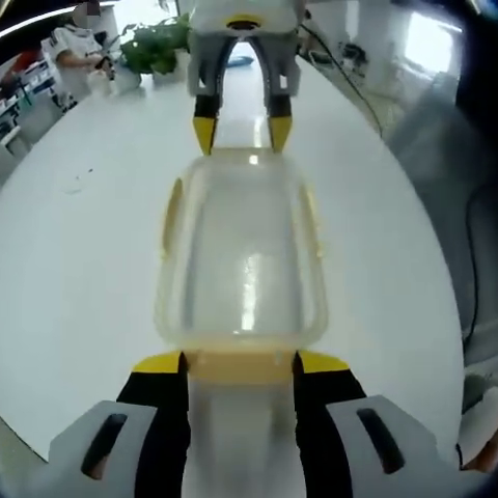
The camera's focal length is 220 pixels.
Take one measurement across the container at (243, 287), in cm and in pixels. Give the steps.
Actual size ≈ 16.2 cm
Edge pixels: (163, 251), (320, 251)
Size in pixels = 320 - 163 = 157 px
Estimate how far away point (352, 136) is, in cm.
34.9
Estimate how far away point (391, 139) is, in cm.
32.7
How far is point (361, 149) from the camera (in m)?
0.327
